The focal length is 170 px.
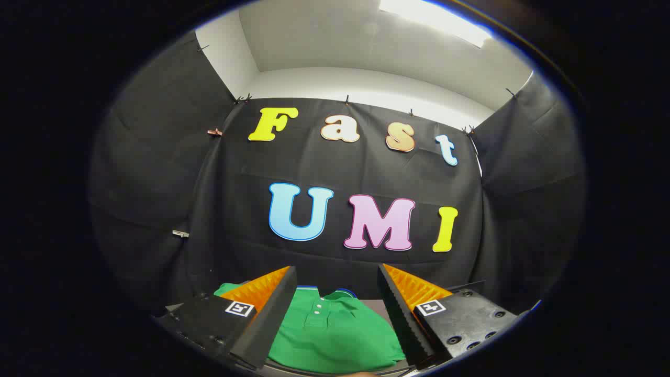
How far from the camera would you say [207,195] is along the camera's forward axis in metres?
0.817

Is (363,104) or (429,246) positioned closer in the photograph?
(429,246)

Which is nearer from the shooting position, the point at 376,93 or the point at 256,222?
the point at 256,222

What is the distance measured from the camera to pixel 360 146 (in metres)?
0.997

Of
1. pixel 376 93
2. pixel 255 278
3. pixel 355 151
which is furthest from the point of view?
pixel 376 93

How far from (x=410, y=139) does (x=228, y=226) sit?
1301mm

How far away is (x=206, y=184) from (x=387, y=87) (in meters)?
1.752

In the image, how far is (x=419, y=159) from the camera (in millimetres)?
1005

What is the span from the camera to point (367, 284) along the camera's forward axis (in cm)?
76.2

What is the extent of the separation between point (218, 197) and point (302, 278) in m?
0.718

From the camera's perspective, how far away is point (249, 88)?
122.6cm

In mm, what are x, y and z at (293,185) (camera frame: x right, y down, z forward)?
(-253, -60, 895)

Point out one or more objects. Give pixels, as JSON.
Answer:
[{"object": "worktop", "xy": [374, 303]}, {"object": "shirt", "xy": [335, 330]}]

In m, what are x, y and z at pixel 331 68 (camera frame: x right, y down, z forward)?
(-0.098, -1.586, 1.361)

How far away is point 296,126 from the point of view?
1017 mm

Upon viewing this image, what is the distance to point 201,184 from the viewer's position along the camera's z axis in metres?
0.802

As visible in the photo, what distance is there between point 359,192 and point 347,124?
543mm

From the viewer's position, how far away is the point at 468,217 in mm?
912
